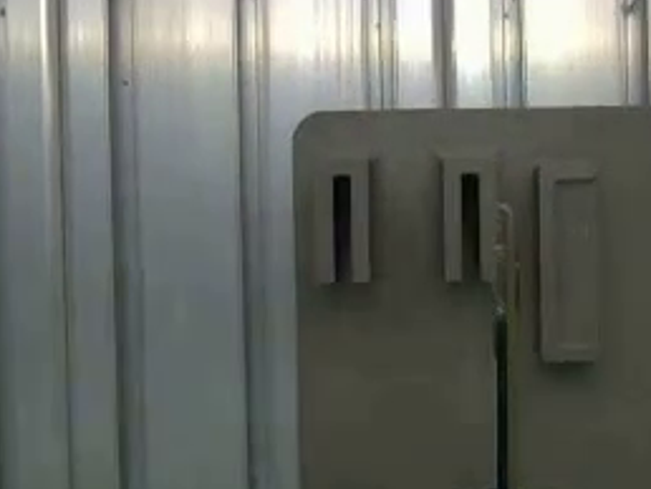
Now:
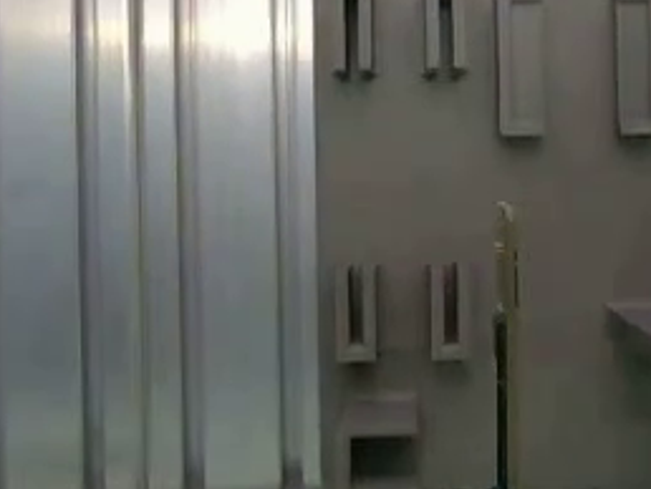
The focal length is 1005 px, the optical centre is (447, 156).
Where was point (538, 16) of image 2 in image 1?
[592, 201]
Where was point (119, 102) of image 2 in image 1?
[41, 299]
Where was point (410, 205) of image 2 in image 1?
[421, 442]
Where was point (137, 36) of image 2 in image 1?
[64, 211]
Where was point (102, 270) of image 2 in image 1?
out of view
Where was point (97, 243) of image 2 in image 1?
[13, 485]
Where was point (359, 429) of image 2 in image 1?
out of view
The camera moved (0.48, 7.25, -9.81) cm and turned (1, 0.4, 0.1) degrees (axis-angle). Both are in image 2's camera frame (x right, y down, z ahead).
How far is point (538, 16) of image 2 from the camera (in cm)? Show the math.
In image 1: (592, 201)
Lens distortion: small
Corrected for the turn = (592, 201) rotated by (-1, -0.4, -0.1) degrees = (585, 218)
Disparity in y = 218 − 16 = 202 px
Pixels from centre = 218 − 156 = 62 px
Depth = (focal length × move down − pixels from centre × move ahead) / disparity = (1005 × 7.25 − 62 × (-9.81)) / 202 = (7286.25 − (-608.22)) / 202 = 7894.47 / 202 = 39.1 cm
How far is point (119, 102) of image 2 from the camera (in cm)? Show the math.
In image 1: (41, 299)
Lens distortion: small
Corrected for the turn = (41, 299) rotated by (-1, -0.4, -0.1) degrees = (32, 318)
Disparity in y = 318 − 102 = 216 px
Pixels from centre = 318 − 156 = 162 px
Depth = (focal length × move down − pixels from centre × move ahead) / disparity = (1005 × 7.25 − 162 × (-9.81)) / 216 = (7286.25 − (-1589.22)) / 216 = 8875.47 / 216 = 41.1 cm
